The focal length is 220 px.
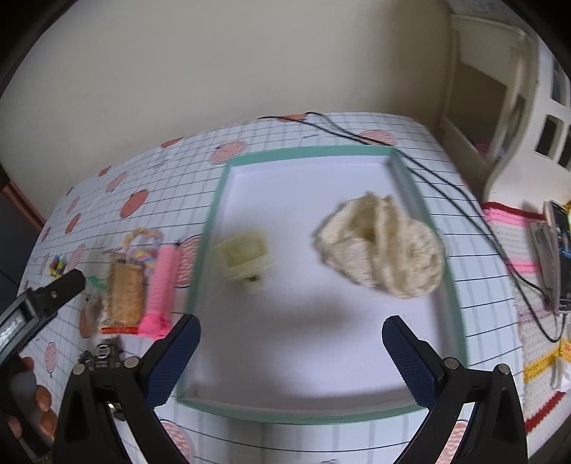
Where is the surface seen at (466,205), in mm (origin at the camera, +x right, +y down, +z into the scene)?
(240, -63, 220)

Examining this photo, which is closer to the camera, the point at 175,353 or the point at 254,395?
the point at 175,353

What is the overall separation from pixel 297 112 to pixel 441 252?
0.418 meters

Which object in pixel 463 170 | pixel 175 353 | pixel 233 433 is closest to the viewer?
pixel 175 353

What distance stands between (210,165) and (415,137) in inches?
14.52

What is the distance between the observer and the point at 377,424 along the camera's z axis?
124mm

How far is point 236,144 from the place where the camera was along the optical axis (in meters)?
0.356

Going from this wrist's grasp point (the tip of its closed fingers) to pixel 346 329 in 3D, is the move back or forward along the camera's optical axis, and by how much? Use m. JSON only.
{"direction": "forward", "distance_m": 0.041}

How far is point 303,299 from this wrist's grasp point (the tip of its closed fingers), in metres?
0.062

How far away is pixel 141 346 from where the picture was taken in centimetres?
18.4

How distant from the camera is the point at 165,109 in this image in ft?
1.278

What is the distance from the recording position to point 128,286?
18.7cm

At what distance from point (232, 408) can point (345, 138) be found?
1.279ft

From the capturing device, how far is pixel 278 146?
33.1 cm

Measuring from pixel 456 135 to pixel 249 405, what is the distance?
557 mm

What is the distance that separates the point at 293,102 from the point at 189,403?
52.9 centimetres

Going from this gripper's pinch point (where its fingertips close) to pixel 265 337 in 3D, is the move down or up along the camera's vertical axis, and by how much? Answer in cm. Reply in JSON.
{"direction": "down", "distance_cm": 3.6}

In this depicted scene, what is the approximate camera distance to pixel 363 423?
128 millimetres

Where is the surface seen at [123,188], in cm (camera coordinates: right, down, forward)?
(-36.4, -13.8, 36.4)

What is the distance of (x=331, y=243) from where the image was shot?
0.197 m

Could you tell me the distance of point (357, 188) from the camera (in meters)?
0.251

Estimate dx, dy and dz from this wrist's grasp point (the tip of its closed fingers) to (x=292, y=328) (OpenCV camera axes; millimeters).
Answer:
(1, 29, 48)

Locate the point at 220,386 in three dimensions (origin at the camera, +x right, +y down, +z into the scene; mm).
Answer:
(-60, 116, 157)

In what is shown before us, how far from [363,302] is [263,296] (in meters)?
0.090

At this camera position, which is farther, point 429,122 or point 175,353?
point 429,122

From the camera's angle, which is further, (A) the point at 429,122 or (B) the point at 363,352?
(A) the point at 429,122

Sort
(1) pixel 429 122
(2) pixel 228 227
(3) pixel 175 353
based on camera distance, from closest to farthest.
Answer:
(3) pixel 175 353 < (2) pixel 228 227 < (1) pixel 429 122
